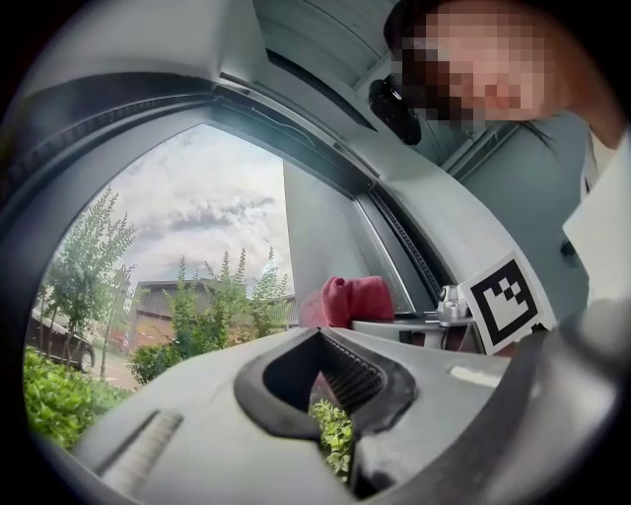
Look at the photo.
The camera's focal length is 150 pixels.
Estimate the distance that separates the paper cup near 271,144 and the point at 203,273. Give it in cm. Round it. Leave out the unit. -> Can't see any paper cup
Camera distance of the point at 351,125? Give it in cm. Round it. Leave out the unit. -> 93
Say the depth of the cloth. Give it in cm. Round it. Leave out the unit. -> 17
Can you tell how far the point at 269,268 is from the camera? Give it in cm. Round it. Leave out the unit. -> 238
